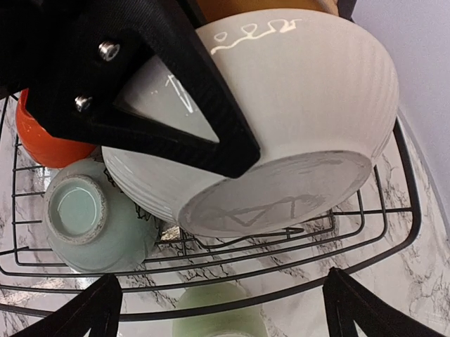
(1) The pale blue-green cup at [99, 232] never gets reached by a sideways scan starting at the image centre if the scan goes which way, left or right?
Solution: right
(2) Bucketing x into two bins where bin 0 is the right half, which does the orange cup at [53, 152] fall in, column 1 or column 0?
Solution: column 1
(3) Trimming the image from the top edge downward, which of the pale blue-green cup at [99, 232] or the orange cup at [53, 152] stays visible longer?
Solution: the pale blue-green cup
